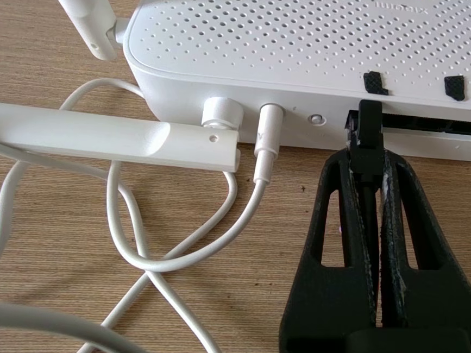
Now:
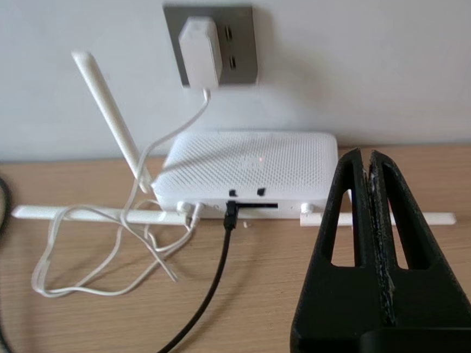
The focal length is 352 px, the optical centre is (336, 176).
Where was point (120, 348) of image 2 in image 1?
out of view
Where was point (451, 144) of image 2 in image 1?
out of view
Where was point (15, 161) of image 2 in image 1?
out of view
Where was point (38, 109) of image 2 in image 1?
out of view
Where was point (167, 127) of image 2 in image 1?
out of view
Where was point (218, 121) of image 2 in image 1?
out of view
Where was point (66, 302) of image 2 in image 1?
out of view
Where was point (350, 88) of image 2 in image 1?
out of view
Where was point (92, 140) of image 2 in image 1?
out of view
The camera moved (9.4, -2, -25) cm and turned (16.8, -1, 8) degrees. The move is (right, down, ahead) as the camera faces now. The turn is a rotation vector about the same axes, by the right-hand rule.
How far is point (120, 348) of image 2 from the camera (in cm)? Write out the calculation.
Match in image 1: out of view, so can't triangulate
Depth by eye ≈ 29.2 cm
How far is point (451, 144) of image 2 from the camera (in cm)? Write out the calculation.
Match in image 1: out of view, so can't triangulate
Depth by eye ≈ 55.2 cm
